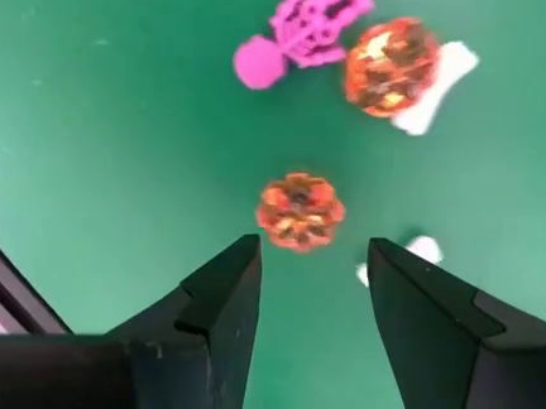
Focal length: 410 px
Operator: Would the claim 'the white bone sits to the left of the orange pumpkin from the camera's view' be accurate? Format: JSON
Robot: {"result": "no"}
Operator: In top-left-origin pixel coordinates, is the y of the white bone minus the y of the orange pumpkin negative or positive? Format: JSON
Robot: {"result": "negative"}
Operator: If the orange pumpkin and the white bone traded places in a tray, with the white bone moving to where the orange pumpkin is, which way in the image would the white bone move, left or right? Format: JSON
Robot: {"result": "left"}
